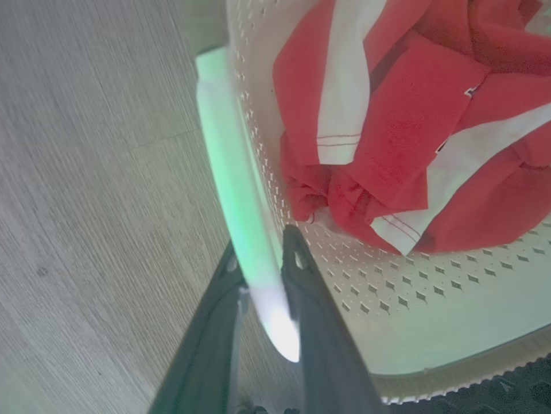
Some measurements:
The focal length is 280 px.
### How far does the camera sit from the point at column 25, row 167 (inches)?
8.9 inches

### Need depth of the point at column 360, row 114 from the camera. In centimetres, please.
15.7 centimetres

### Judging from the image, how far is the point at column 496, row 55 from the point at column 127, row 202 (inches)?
11.1 inches

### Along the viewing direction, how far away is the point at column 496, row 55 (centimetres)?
14.4 centimetres

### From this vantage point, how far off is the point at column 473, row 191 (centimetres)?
17.6 centimetres

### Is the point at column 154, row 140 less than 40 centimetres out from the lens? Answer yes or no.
Yes

